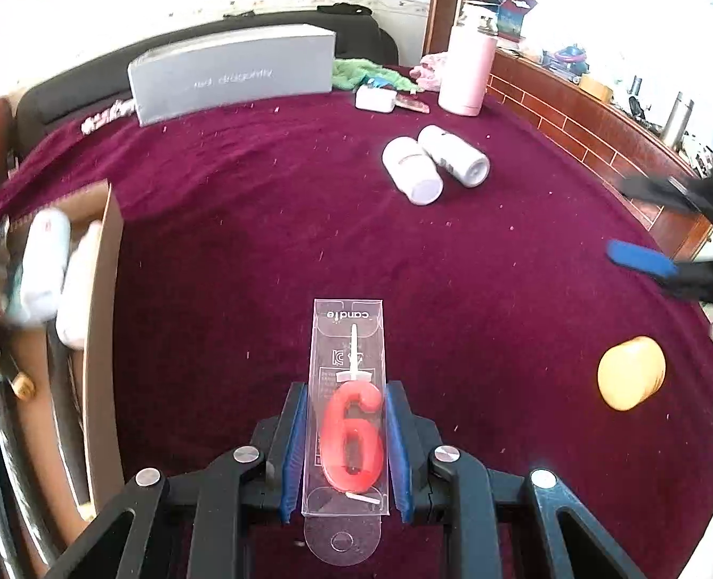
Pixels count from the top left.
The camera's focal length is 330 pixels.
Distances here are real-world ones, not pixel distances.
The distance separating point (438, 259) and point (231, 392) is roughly 0.149 m.
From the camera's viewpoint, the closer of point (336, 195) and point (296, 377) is point (296, 377).
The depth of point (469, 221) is 0.242 m.
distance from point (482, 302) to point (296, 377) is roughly 0.118 m
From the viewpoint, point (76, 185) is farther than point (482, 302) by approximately 0.058 m.
